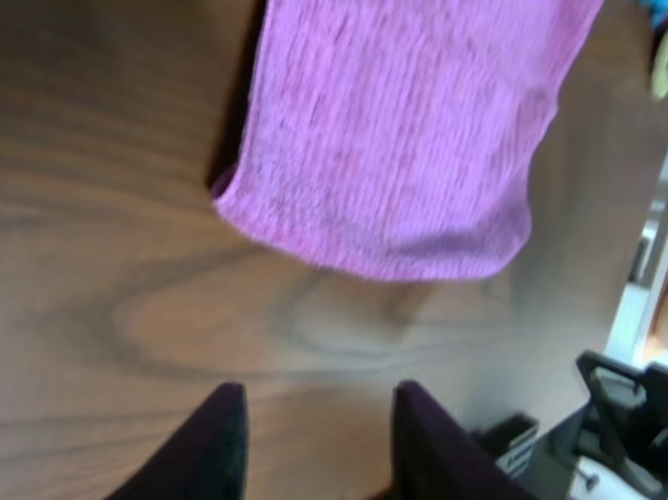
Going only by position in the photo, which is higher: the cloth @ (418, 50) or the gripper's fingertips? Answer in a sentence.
The cloth @ (418, 50) is higher in the photo.
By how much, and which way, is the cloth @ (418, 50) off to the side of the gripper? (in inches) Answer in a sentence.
The TCP must translate sideways to align with the cloth @ (418, 50), by 2.3 in right.
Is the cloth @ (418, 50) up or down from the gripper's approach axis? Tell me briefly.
You'd move up.
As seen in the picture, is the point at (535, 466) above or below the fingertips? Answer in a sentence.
In the picture, the point at (535, 466) is below the fingertips.
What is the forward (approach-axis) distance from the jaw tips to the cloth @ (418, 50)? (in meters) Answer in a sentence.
The approach-axis offset between the TCP and the cloth @ (418, 50) is 0.210 m.
